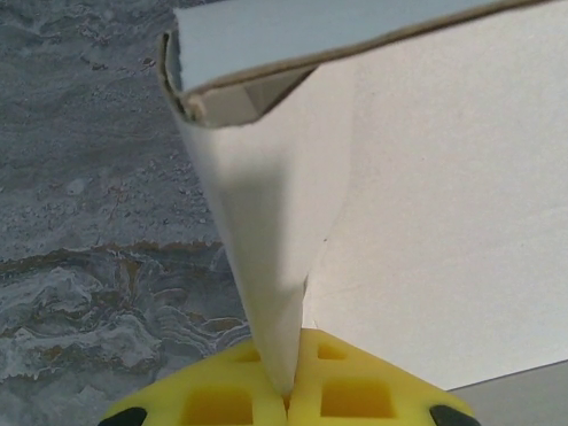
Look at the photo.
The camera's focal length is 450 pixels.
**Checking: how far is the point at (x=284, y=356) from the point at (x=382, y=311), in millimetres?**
59 millimetres

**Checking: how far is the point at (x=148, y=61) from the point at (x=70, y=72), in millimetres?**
55 millimetres

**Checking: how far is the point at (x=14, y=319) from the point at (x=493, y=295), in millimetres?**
211 millimetres

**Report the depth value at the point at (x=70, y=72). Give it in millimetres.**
276 millimetres

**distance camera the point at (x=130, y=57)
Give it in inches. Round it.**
11 inches

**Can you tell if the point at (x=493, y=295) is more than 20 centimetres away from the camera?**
no

